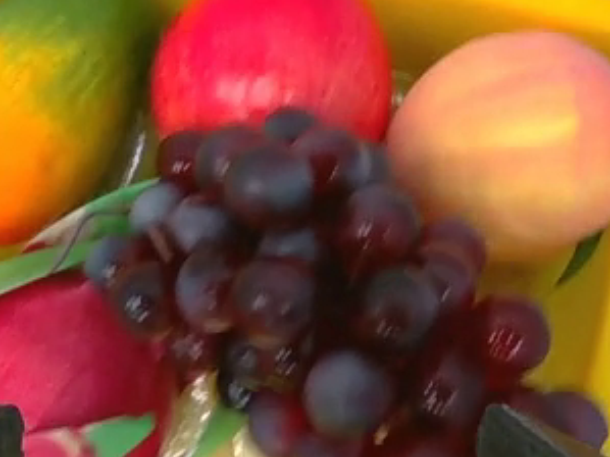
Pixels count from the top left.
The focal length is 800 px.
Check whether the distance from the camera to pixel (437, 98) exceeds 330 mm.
no
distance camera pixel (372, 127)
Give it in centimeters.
25.5 cm
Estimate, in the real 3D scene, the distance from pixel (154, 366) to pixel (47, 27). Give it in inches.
4.3 in
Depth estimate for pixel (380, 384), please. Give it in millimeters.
172 mm
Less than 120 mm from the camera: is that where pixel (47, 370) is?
no
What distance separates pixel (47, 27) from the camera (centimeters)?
25.0 cm
